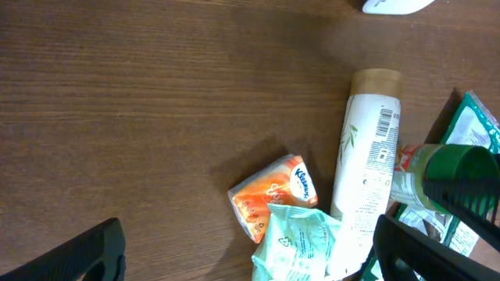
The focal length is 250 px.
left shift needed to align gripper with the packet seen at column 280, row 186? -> No.
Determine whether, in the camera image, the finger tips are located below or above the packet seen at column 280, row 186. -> Below.
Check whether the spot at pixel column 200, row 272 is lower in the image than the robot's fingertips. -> Yes.
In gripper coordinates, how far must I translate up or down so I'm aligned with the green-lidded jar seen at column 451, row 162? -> 4.2 cm down.
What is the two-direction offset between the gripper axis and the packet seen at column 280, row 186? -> 2.7 cm to the right; 6.3 cm down.
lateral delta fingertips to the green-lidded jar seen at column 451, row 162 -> 17.8 cm to the right.
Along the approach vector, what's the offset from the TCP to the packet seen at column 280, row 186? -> Around 11.5 cm.
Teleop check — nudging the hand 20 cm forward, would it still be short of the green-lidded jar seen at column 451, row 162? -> No.
